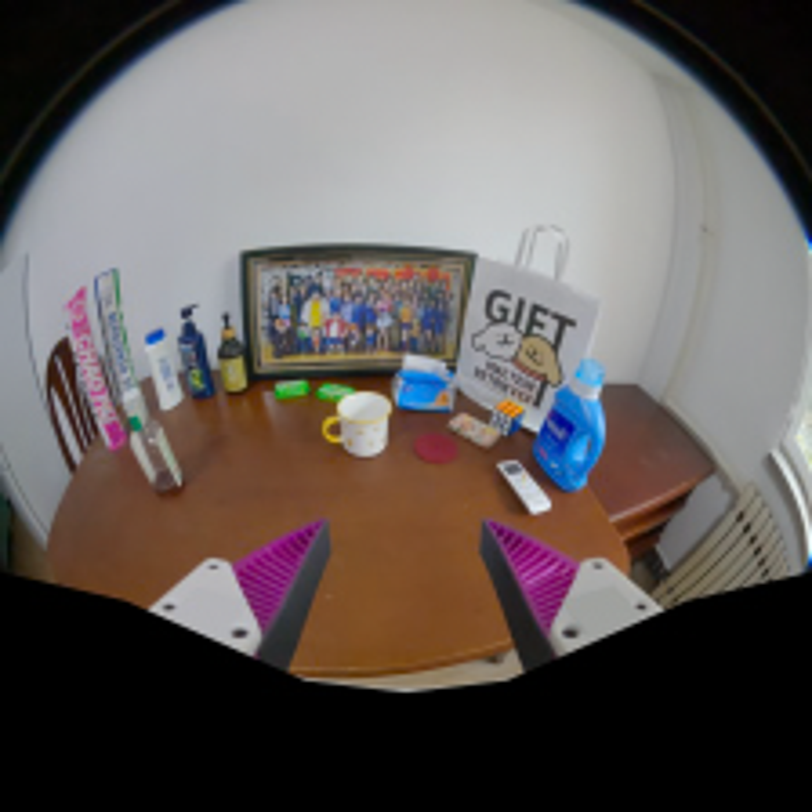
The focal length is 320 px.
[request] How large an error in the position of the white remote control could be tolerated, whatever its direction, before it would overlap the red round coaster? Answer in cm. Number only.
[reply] 8.1
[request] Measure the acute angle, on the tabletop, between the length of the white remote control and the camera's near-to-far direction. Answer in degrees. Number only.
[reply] 23
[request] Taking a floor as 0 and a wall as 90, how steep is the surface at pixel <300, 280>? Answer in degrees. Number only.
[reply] 78
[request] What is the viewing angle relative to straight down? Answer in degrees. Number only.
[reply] 56
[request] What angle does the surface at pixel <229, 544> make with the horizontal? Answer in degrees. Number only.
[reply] 0
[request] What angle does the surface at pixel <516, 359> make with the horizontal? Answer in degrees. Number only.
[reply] 88
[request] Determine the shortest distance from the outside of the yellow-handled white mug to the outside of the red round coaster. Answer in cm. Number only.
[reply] 5.8
